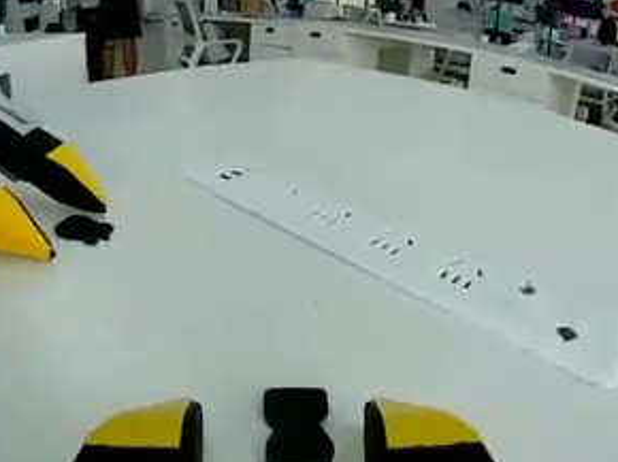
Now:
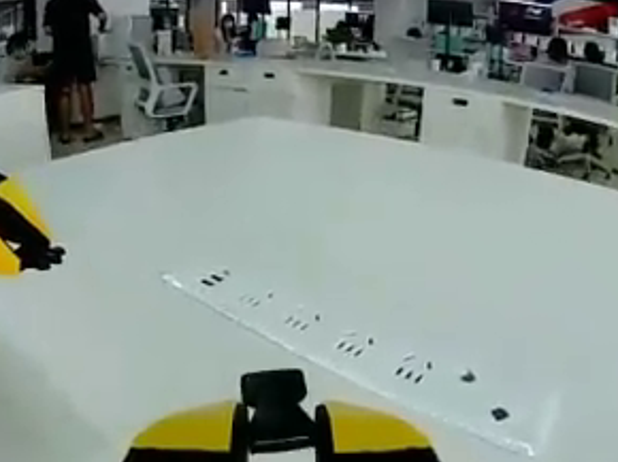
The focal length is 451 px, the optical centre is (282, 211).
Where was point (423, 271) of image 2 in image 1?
[471, 187]
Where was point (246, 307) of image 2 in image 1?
[267, 202]
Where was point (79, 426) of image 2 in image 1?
[46, 307]
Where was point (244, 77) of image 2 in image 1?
[290, 36]
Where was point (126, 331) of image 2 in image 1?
[126, 217]
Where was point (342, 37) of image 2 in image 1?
[391, 6]
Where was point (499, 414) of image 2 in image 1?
[566, 333]
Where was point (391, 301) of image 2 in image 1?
[435, 209]
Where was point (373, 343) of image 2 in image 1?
[413, 244]
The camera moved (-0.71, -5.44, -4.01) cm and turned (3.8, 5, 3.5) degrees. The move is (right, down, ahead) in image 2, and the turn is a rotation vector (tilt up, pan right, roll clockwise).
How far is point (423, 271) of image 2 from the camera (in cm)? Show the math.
In image 1: (471, 187)
Lens distortion: too large to triangulate
Depth by eye ≈ 36.1 cm
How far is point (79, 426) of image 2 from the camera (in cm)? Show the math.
In image 1: (46, 307)
Lens distortion: too large to triangulate
Depth by eye ≈ 20.0 cm
